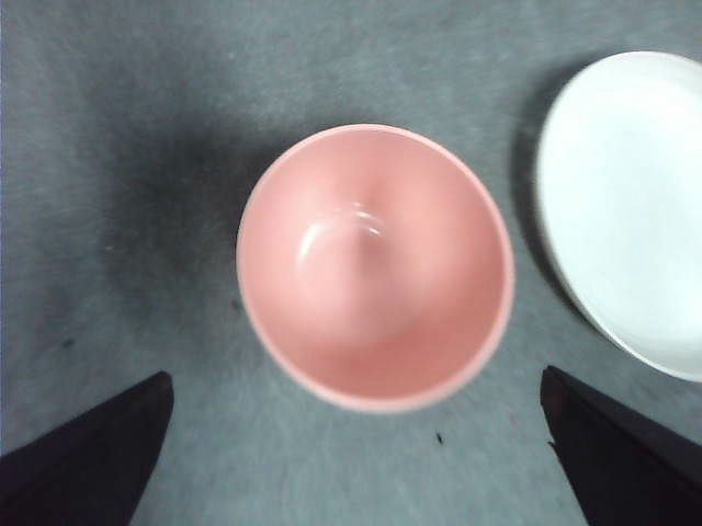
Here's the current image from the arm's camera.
[request] What distance is the spot at (x=602, y=175) from the camera at? [centimetres] No need to be exact.
[reply] 31
[request] Tell me how far into the scene the spot at (x=101, y=472) sits, measured from the camera. [centimetres] No need to be exact.
[reply] 9
[request] Would the spot at (x=154, y=481) be more than 50 cm from the camera in this shot? Return a boolean.
[reply] false
[request] Could you tell me how far apart the spot at (x=101, y=472) and the spot at (x=558, y=172) really are? [centimetres] No need to be exact.
[reply] 28
[request] Give me the range from the camera to the spot at (x=342, y=170). [centimetres] No need to be exact.
[reply] 24
[request] Find which of the spot at (x=410, y=269) and the spot at (x=668, y=121) lies farther from the camera.
[reply] spot at (x=668, y=121)
[request] how about the spot at (x=558, y=172), is it farther than 50 cm from the camera
Return a boolean.
[reply] false
